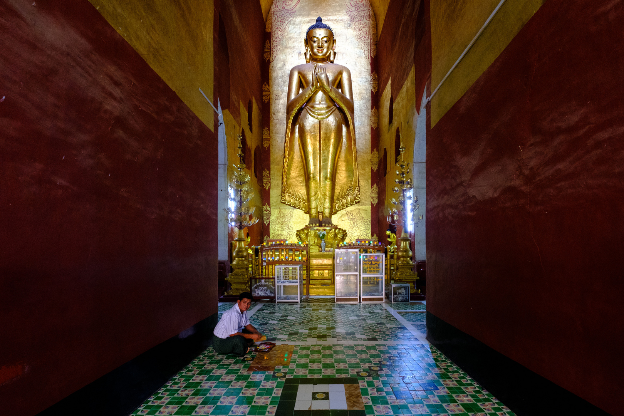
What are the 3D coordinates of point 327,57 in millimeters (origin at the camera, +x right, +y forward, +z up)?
(435, 9297, 4313)

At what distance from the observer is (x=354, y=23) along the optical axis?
11.0 metres

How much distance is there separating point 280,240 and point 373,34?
7.59 meters

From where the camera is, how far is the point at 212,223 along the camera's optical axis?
3584 millimetres

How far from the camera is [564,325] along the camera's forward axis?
5.10ft

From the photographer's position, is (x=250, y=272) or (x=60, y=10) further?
(x=250, y=272)

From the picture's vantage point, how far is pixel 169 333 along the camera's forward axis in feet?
8.38

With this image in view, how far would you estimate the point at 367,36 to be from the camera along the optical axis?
11.0m

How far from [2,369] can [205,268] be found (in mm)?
2127

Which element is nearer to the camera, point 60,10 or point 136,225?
point 60,10

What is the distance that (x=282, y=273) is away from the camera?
237 inches

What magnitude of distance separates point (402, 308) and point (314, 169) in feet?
17.4

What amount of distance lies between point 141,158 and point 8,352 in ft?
4.35

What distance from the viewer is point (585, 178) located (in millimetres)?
1433

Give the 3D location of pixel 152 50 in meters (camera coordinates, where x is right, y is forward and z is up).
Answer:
(-1.18, 2.39, 1.16)

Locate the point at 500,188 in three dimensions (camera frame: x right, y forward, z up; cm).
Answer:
(123, 212, 13)

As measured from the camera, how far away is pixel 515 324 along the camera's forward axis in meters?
1.93

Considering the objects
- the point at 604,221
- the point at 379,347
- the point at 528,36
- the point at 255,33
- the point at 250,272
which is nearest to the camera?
the point at 604,221

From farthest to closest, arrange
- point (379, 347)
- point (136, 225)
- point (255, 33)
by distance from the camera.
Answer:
point (255, 33), point (379, 347), point (136, 225)

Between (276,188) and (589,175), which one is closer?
(589,175)

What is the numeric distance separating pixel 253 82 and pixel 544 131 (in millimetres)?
9154

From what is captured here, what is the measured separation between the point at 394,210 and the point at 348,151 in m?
2.79

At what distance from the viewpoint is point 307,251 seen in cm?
679
